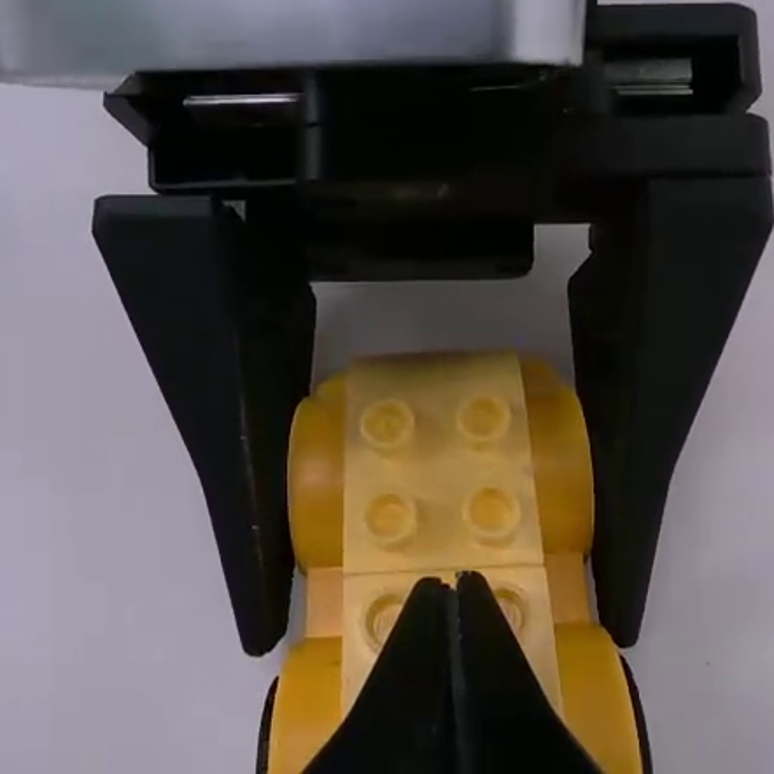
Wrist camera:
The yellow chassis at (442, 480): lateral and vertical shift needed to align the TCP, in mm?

1 mm left, 9 mm up

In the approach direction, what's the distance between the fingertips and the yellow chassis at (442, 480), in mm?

19 mm

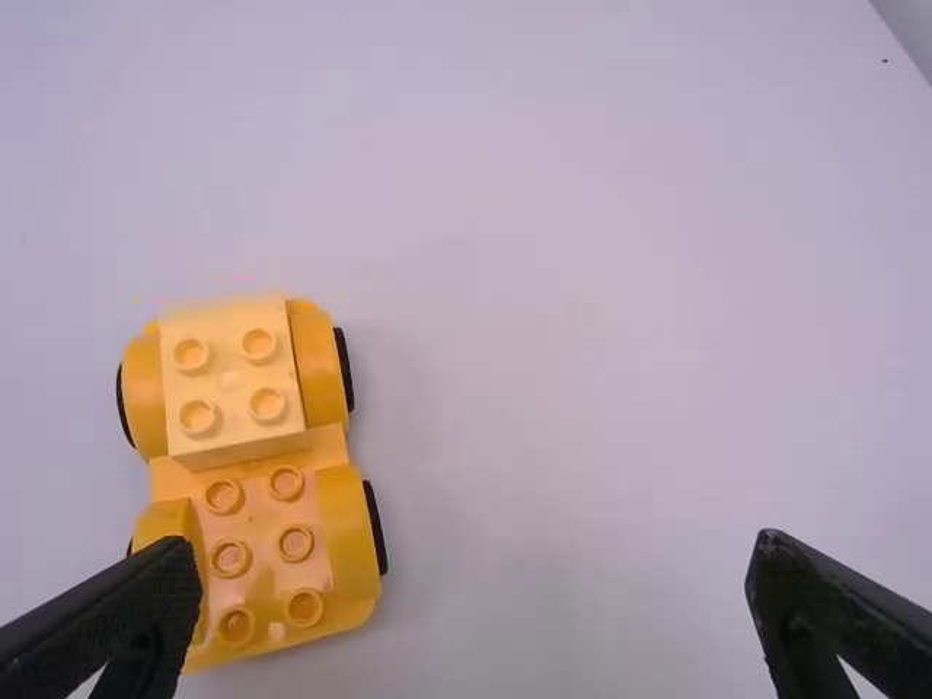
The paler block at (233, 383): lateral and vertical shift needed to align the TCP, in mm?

58 mm left, 6 mm up

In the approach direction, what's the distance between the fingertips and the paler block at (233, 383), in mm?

52 mm

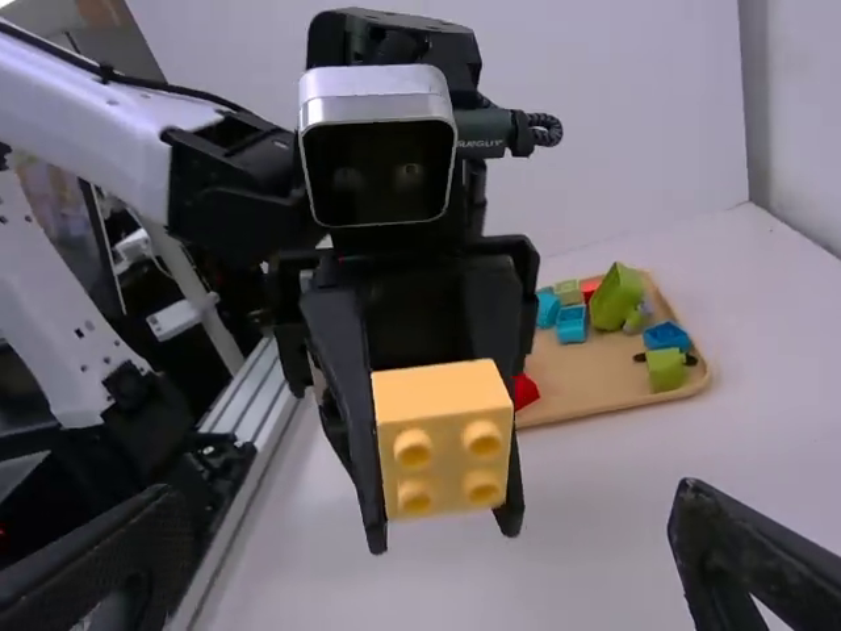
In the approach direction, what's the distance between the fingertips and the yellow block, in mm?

24 mm

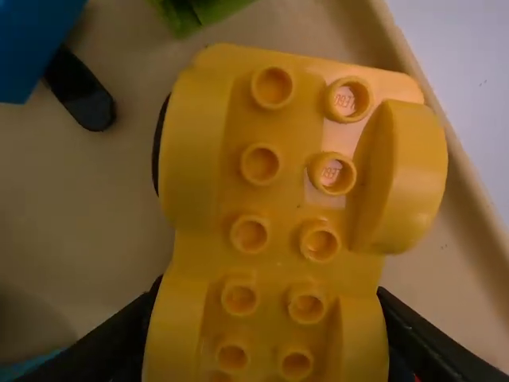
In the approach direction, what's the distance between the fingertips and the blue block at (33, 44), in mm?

7 mm

